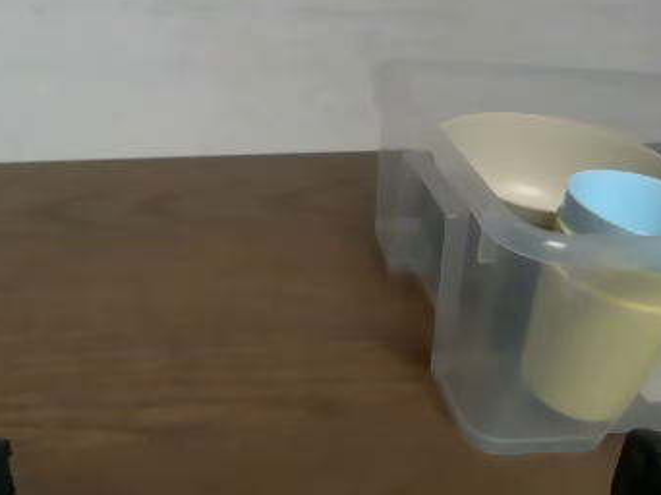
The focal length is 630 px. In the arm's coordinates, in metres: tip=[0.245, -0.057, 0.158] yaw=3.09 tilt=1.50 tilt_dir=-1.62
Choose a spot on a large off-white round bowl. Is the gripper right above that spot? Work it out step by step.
Large off-white round bowl: at (526, 149)
Going straight down, the gripper lands: below the picture
Gap right in the picture ~ 0.177 m
Gap up in the picture ~ 0.381 m
Picture right, in the arm's axes = (cos(yaw), sin(yaw)) = (cos(3.09), sin(3.09)) = (-0.999, 0.052)
Picture up, in the arm's axes = (-sin(yaw), cos(yaw)) = (-0.052, -0.999)
Move = gap right * picture right + gap up * picture up = 0.177 * (-0.999, 0.052) + 0.381 * (-0.052, -0.999) = (-0.197, -0.371) m
Goal = tip + move = (0.245, -0.057) + (-0.197, -0.371) = (0.048, -0.428) m
Distance to move = sqrt((-0.197)**2 + (-0.371)**2) = 0.420 m
Lined up (within 0.02 m)? 0.420 >= 0.02, so no
